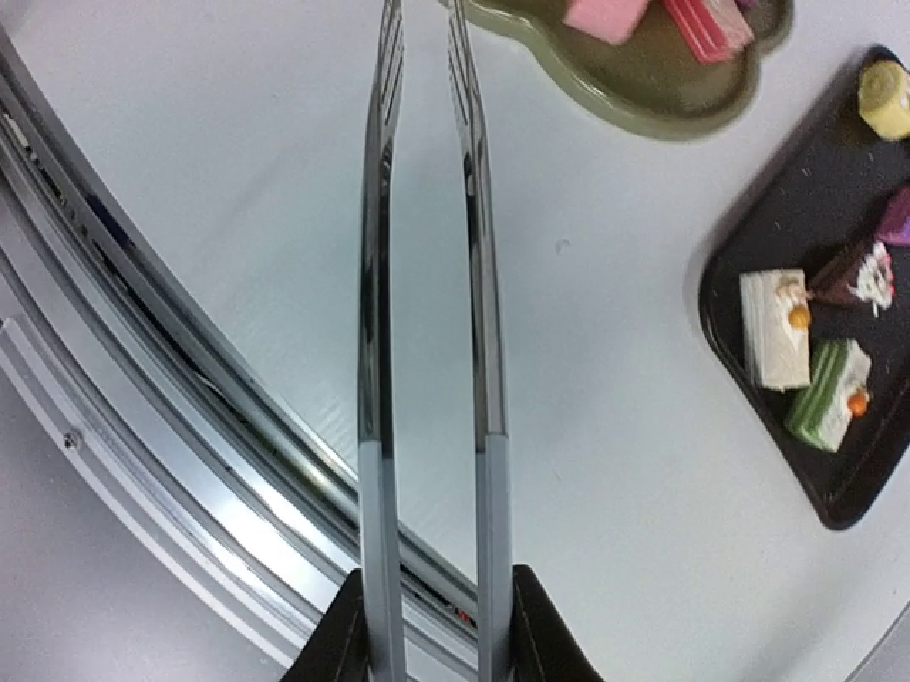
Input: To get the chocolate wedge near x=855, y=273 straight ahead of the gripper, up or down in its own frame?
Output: up
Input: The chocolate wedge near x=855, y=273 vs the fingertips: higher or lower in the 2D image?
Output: higher
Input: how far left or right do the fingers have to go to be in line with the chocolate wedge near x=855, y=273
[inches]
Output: right: 10.3
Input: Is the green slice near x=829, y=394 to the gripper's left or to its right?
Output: right
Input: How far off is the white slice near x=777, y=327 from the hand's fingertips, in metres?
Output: 0.232
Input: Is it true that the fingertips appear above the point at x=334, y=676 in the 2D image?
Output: yes
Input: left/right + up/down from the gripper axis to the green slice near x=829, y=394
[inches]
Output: right: 9.3, down: 1.7
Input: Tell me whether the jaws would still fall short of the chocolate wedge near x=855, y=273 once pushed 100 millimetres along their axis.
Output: yes
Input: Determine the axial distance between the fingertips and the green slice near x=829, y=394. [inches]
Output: 5.2
